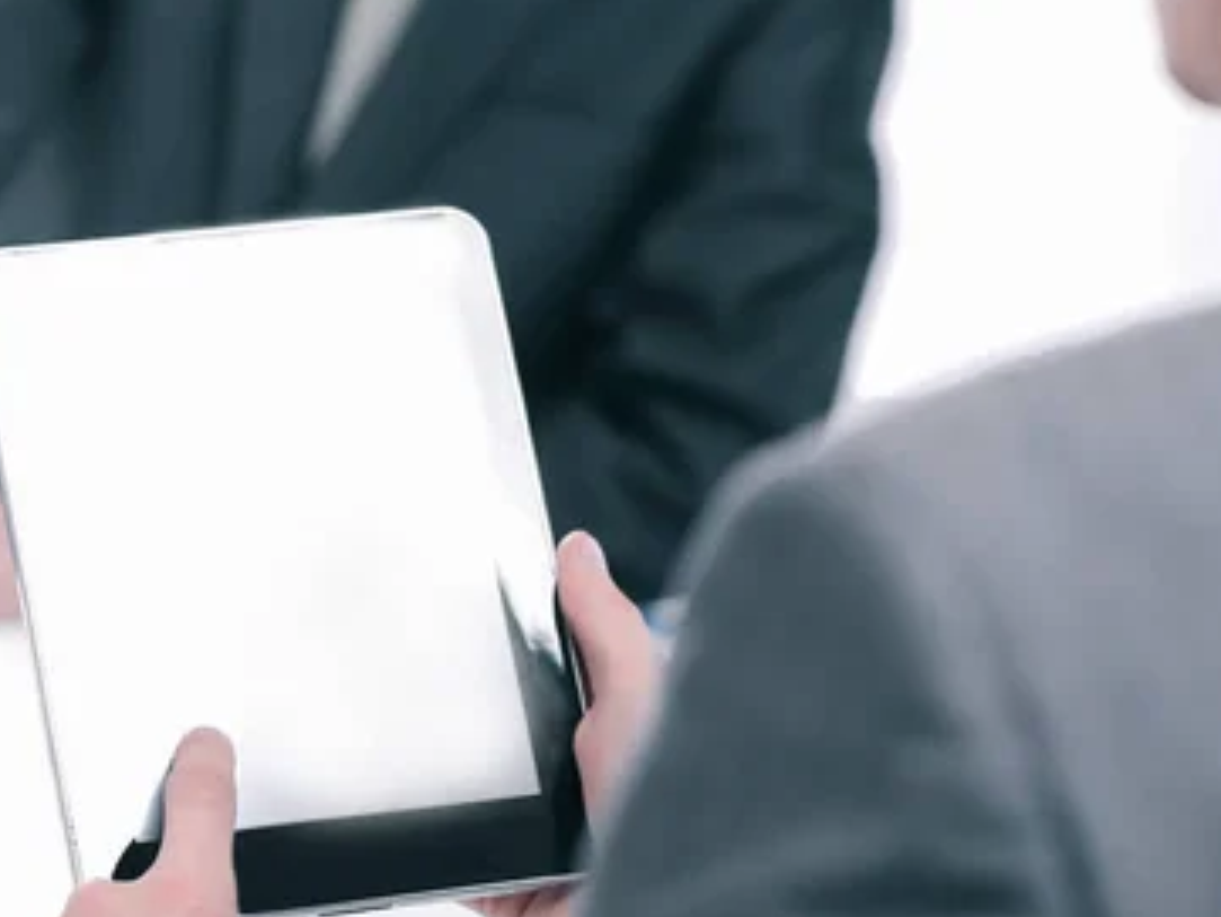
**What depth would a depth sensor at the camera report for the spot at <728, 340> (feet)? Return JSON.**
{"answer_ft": 6.5}

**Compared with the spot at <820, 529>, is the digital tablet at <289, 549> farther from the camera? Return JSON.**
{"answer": true}

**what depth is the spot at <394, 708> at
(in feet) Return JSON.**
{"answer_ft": 4.2}

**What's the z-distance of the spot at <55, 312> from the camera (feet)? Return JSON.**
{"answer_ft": 4.3}

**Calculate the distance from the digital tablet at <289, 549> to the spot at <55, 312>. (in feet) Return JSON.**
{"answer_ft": 0.4}

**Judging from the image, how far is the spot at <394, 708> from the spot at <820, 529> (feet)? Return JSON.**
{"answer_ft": 1.6}

